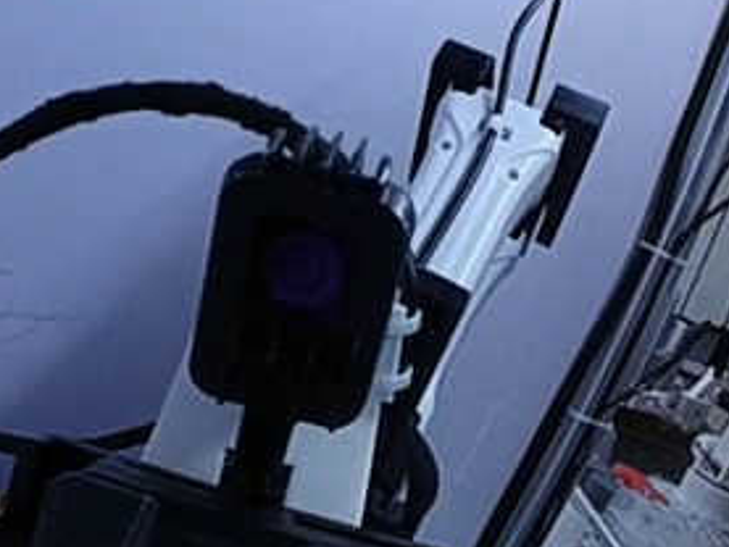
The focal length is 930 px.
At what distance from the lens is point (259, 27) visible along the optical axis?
2.082ft

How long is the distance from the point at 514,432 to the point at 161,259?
32.0cm

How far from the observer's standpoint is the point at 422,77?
2.198 ft

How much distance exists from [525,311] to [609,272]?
78mm

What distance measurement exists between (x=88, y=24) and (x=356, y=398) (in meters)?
0.511

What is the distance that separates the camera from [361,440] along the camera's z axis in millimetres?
205

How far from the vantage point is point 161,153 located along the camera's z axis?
643mm

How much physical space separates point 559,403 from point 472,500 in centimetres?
10.8

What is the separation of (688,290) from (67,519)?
2.171 feet

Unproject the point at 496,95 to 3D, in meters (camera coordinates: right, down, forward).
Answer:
(0.064, -0.084, 0.440)

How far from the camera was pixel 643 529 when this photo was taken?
0.833m

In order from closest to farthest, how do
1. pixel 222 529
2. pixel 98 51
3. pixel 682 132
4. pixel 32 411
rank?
pixel 222 529, pixel 98 51, pixel 32 411, pixel 682 132

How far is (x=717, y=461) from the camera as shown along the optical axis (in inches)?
51.57

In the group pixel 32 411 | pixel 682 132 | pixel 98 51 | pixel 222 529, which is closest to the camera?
pixel 222 529

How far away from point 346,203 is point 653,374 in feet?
2.099

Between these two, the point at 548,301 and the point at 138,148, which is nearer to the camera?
the point at 138,148

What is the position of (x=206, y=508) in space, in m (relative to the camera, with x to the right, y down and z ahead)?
(-0.030, 0.047, 0.178)

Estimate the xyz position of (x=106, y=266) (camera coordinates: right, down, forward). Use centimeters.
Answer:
(-18.5, -0.3, 65.4)

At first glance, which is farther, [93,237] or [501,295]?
[501,295]

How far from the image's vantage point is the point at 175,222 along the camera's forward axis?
2.156 ft

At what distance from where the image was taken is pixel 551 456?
74.8 cm

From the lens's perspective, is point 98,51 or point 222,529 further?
point 98,51

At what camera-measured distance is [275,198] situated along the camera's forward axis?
0.528 feet
